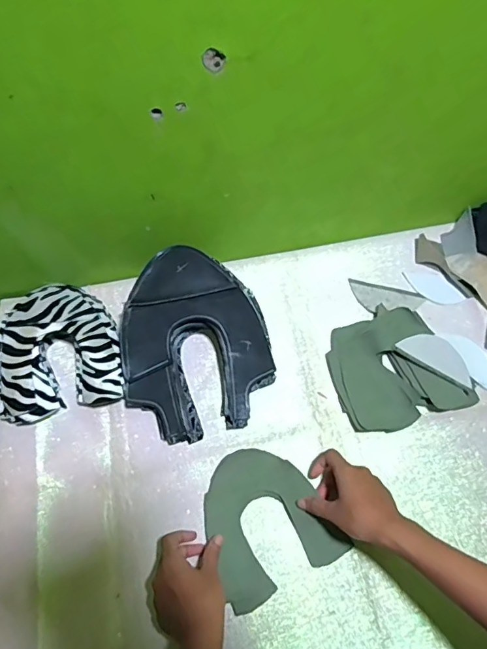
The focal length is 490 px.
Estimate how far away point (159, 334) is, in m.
0.59
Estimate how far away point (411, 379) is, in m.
0.63
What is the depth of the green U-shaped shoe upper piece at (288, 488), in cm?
59.2
